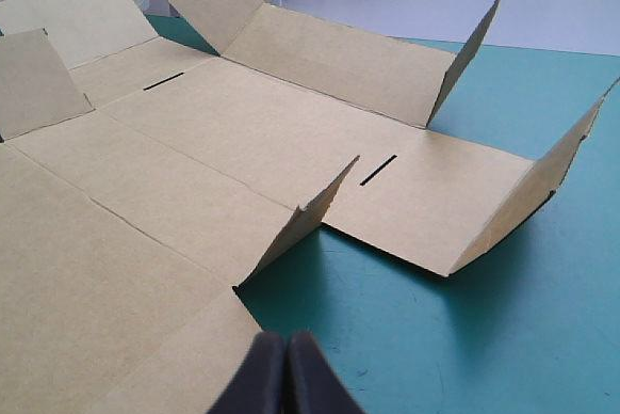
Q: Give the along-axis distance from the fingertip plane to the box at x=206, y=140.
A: 394 millimeters
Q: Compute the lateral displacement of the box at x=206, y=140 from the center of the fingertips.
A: 70 millimeters left
